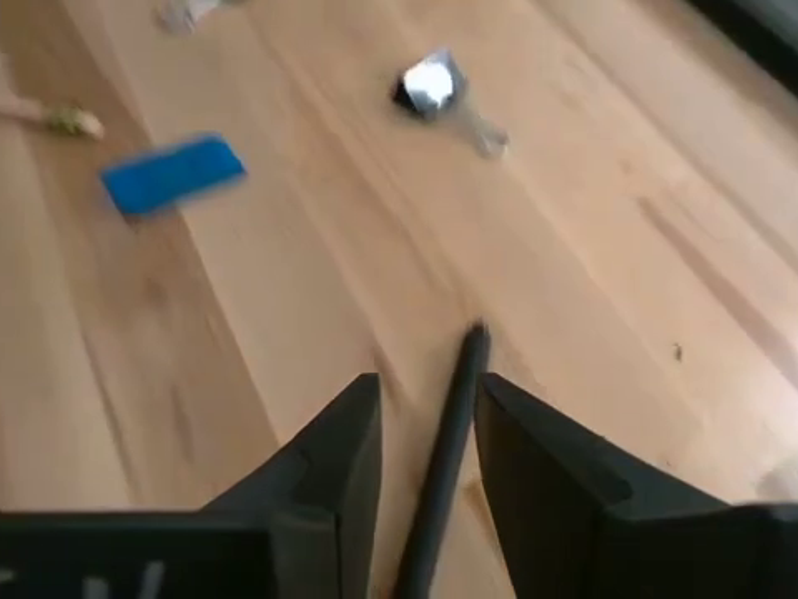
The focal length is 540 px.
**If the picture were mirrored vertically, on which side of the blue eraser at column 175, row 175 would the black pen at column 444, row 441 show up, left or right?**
right

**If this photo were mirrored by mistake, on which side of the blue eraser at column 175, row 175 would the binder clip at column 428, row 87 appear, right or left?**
left

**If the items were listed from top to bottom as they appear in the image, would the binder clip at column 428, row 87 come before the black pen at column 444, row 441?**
yes

